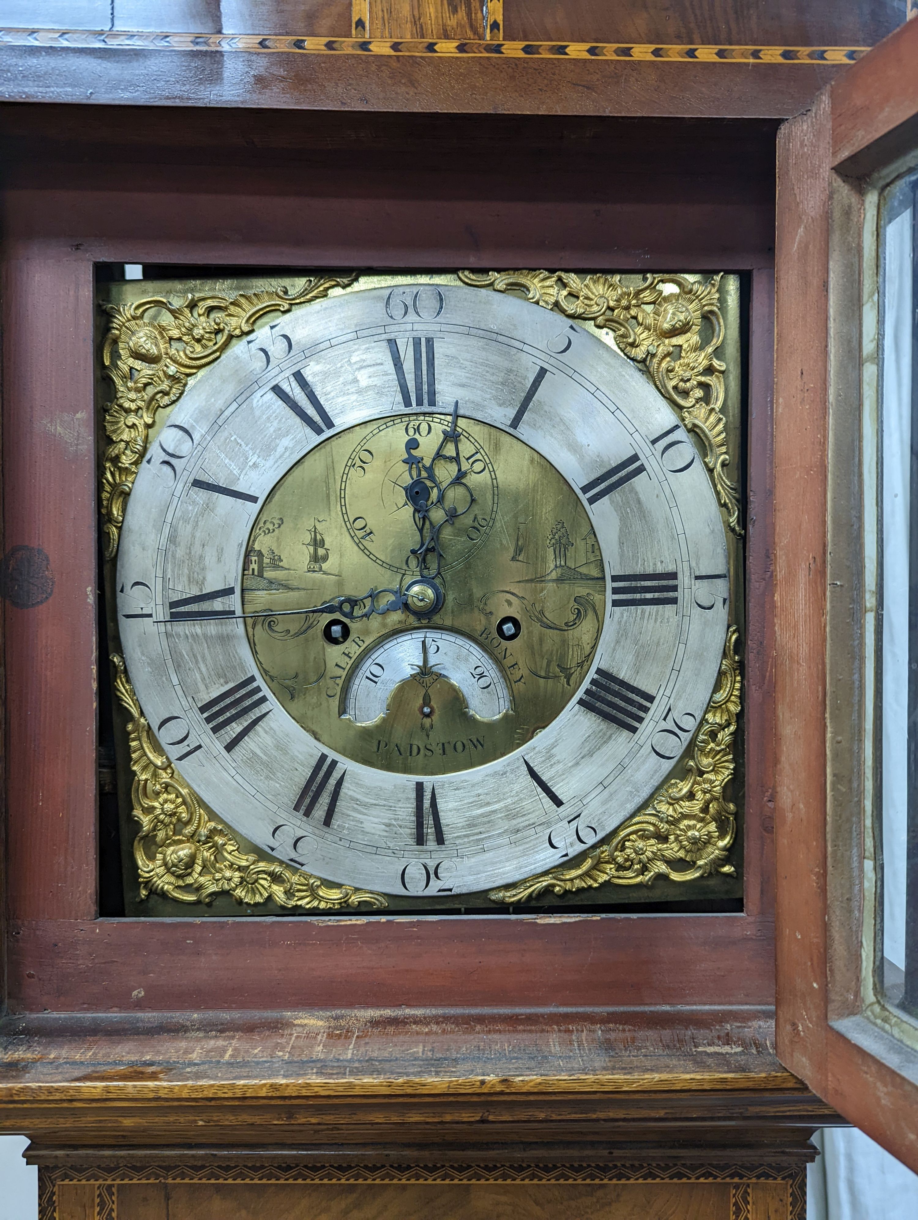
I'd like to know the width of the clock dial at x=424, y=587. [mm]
It's about 290 mm across.

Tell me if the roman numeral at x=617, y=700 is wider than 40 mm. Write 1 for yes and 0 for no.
0

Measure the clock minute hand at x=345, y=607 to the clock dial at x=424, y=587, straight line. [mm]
roughly 39 mm

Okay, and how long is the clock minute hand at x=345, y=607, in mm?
It measures roughly 136 mm.

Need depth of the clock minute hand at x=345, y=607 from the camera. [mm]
I'd say 580 mm.

